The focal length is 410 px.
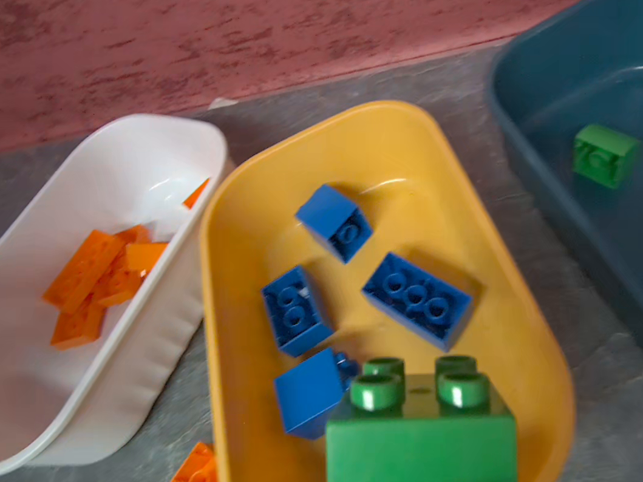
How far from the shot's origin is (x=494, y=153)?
300 mm

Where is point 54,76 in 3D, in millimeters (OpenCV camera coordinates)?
(-276, -164, 536)

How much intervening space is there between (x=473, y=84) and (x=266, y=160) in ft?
0.617

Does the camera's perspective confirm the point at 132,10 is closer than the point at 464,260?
No

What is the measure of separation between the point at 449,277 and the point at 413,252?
33 mm

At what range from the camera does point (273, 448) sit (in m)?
0.228

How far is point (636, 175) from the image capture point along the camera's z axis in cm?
23.5

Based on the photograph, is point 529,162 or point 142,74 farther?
point 142,74

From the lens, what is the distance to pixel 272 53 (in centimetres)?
45.5

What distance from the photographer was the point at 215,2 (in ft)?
1.389

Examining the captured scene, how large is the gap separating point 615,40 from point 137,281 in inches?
15.83

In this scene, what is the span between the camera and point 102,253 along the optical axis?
38.1 cm

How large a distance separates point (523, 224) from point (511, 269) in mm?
95

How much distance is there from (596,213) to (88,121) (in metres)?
0.581

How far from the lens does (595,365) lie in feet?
0.649

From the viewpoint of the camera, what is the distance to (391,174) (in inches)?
12.37

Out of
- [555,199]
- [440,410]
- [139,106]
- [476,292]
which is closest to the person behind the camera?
[440,410]

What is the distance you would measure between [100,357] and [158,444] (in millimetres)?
76

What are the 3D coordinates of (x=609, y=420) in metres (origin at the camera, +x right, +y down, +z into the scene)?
(0.151, 0.089, 0.183)

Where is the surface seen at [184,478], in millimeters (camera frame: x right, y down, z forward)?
(-77, 131, 257)

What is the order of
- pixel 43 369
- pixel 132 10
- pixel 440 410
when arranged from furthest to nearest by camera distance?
pixel 132 10
pixel 43 369
pixel 440 410

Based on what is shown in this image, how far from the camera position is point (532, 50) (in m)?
0.259

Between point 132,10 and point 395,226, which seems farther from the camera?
point 132,10
